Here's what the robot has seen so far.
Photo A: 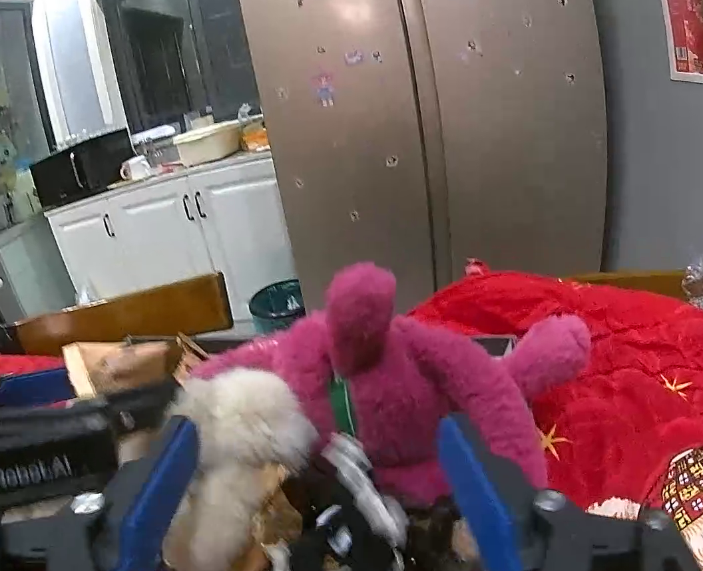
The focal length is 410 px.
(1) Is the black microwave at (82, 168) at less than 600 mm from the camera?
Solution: no
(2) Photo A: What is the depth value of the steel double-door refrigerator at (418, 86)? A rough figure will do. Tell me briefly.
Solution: Looks like 898 mm.
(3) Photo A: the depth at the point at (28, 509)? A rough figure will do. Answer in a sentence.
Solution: I'd estimate 74 mm.
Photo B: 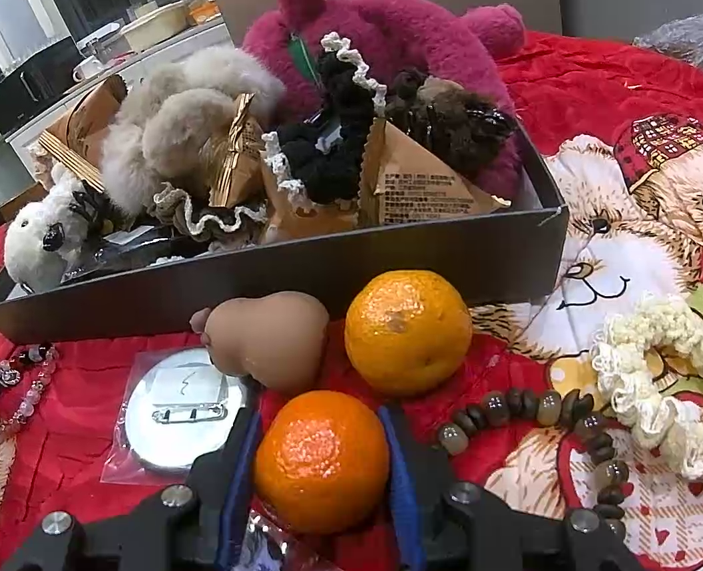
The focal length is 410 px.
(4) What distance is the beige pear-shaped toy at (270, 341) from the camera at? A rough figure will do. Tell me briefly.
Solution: Approximately 123 mm.
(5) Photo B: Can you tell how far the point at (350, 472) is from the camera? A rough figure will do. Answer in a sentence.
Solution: It's about 87 mm away.
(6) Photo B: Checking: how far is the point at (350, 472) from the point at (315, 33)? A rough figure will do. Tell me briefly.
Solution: Somewhere around 196 mm.
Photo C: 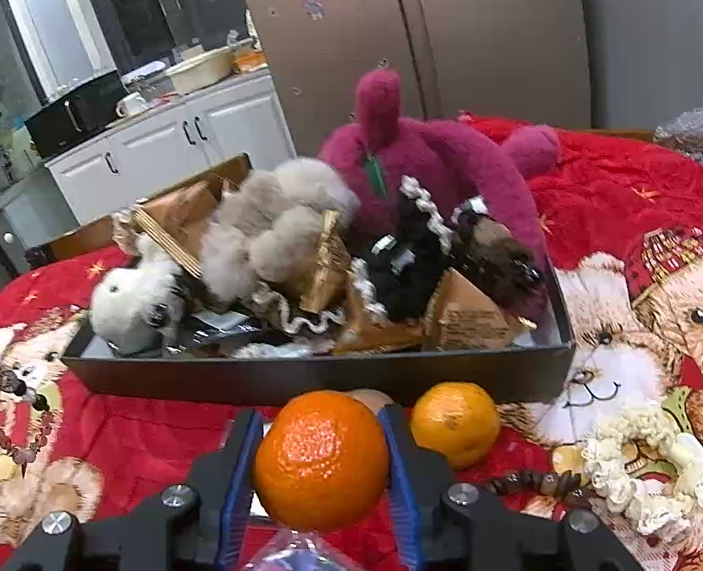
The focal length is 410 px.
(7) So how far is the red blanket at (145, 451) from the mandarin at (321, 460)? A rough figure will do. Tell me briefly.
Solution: 173 mm
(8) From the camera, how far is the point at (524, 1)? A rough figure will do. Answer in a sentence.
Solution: The point at (524, 1) sits about 807 mm away.
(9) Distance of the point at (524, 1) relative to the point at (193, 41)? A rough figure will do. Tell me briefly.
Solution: Estimated: 1567 mm.
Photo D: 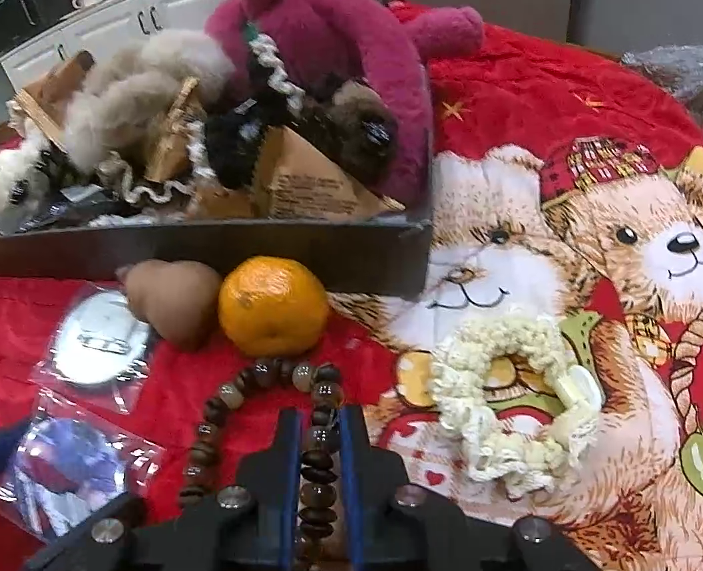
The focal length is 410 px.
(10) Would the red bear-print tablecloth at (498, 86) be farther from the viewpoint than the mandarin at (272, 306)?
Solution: yes
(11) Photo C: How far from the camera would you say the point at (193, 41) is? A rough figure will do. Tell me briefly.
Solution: About 1664 mm.
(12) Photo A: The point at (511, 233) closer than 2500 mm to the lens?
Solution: yes
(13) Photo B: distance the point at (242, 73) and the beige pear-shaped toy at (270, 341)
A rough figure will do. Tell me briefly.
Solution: 131 mm
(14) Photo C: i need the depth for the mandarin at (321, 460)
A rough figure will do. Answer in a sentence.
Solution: It's about 88 mm away.
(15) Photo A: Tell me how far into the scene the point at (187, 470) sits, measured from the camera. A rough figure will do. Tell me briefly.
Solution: Depth: 99 mm.
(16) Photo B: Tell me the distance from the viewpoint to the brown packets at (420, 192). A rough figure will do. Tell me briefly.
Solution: Around 130 mm.
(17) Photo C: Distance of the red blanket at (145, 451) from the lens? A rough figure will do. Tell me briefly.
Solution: Somewhere near 204 mm.
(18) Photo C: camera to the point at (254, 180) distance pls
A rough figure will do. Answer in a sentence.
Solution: I'd say 222 mm.
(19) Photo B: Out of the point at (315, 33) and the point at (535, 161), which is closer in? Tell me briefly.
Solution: The point at (535, 161).
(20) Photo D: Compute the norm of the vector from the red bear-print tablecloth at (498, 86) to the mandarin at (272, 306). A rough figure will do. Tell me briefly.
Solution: About 247 mm, straight-line.
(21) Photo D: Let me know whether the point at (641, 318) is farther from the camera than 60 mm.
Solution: yes
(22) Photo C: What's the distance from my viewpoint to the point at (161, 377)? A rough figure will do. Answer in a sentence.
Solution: It's about 215 mm away.
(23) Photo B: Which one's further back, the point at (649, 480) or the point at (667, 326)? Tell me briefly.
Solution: Looks like the point at (667, 326).
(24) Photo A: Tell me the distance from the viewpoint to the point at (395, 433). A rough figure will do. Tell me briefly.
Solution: 172 mm, roughly.
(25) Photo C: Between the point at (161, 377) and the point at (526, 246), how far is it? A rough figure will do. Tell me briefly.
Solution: About 207 mm apart.
